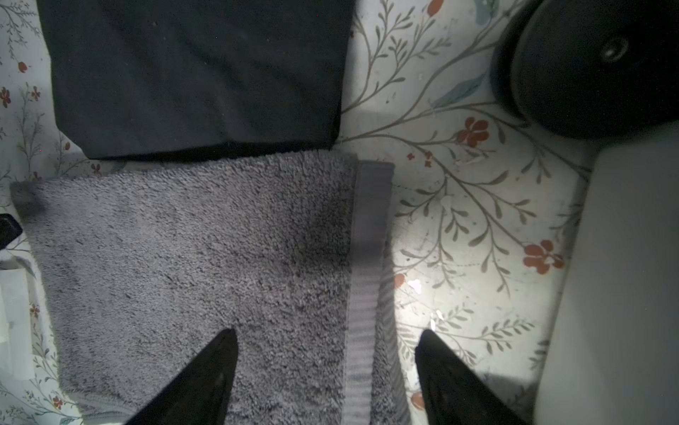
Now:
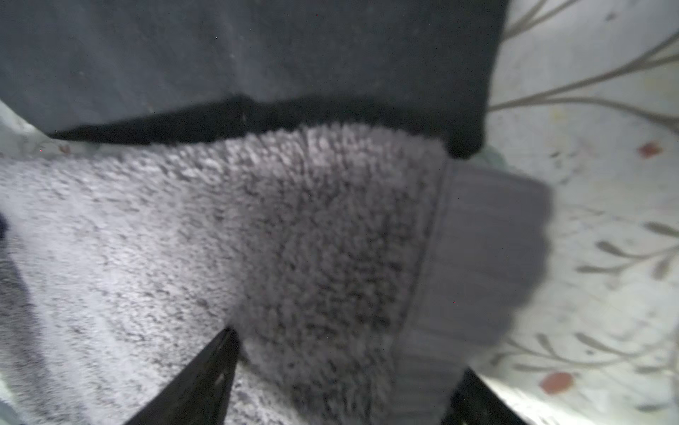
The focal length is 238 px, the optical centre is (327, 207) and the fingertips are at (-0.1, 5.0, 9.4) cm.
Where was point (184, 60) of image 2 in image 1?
[197, 116]
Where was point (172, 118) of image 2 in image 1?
[186, 147]
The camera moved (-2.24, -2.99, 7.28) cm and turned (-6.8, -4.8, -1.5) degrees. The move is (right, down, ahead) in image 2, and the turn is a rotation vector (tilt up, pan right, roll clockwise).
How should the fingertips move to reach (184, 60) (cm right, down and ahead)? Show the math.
Same point in image 1: (197, 116)
Lens distortion: small
With the camera's turn undone = (197, 116) rotated by (6.8, 4.8, 1.5) degrees = (218, 83)
Disparity in x = 218 − 184 = 34 px
Pixels from centre = 218 − 327 = -109 px
Depth = (focal length × move right − pixels from centre × move ahead) ÷ disparity = (238 × (-2.24) − (-109) × 7.28) ÷ 34 = (-533.12 − (-793.52)) ÷ 34 = 260.4 ÷ 34 = 7.7 cm
Right of the camera ≈ -4.6 cm
Down from the camera ≈ -4.4 cm
From the fingertips = (right, down, depth) − fingertips = (-4.6, -4.4, 7.7) − (-0.1, 5.0, 9.4) = (-4.5, -9.4, -1.7) cm
Between the fingers? no
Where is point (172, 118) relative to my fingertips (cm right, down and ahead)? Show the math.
Same point in image 1: (186, 147)
Lens distortion: small
With the camera's turn undone = (186, 147) rotated by (6.8, 4.8, 1.5) degrees = (209, 116)
Disparity in x = 209 − 172 = 37 px
Pixels from centre = 209 − 327 = -118 px
Depth = (focal length × move right − pixels from centre × move ahead) ÷ disparity = (238 × (-2.24) − (-118) × 7.28) ÷ 37 = (-533.12 − (-859.04)) ÷ 37 = 325.92 ÷ 37 = 8.8 cm
Right of the camera ≈ -5.7 cm
Down from the camera ≈ -3.1 cm
From the fingertips = (right, down, depth) − fingertips = (-5.7, -3.1, 8.8) − (-0.1, 5.0, 9.4) = (-5.6, -8.1, -0.6) cm
Between the fingers? no
